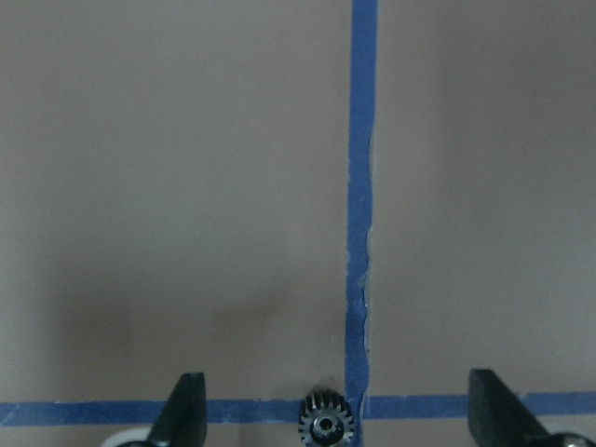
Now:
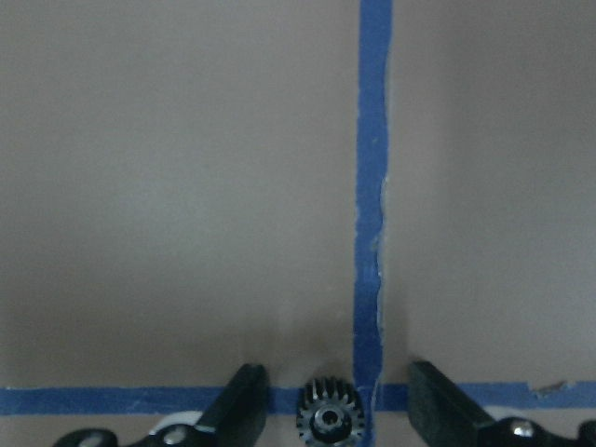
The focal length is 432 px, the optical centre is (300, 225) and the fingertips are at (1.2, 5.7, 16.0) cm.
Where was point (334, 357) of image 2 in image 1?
[329, 374]
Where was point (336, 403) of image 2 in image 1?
[331, 412]
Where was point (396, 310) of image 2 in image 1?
[379, 335]
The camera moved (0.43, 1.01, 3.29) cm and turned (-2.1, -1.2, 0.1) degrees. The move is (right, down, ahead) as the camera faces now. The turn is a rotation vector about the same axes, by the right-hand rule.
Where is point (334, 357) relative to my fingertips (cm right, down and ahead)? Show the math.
Same point in image 1: (329, 374)
Lens distortion: small
Without the rotation = (329, 374) rotated by (2.1, 1.2, -0.1) degrees = (338, 357)
Parallax in x = 338 - 334 = 4 px, too small to triangulate
Estimated depth: about 14.5 cm
Right of the camera = (x - centre x) * depth / focal length = (334 - 300) * 14.5 / 432 = 1.1 cm
Down from the camera = (y - centre y) * depth / focal length = (357 - 225) * 14.5 / 432 = 4.4 cm
Offset = (right, down, depth) - fingertips = (1.1, 4.4, 14.5) - (1.2, 5.7, 16.0) = (-0.1, -1.3, -1.5) cm
Is that point where the fingertips would close? maybe
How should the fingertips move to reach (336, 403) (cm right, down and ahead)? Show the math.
Same point in image 1: (331, 412)
Lens distortion: small
Without the rotation = (331, 412) rotated by (2.1, 1.2, -0.1) degrees = (340, 394)
Parallax in y = 394 - 403 = -9 px, too small to triangulate
Estimated depth: about 13.7 cm
Right of the camera = (x - centre x) * depth / focal length = (336 - 300) * 13.7 / 432 = 1.1 cm
Down from the camera = (y - centre y) * depth / focal length = (403 - 225) * 13.7 / 432 = 5.6 cm
Offset = (right, down, depth) - fingertips = (1.1, 5.6, 13.7) - (1.2, 5.7, 16.0) = (-0.1, -0.1, -2.3) cm
Is that point where the fingertips would close? yes
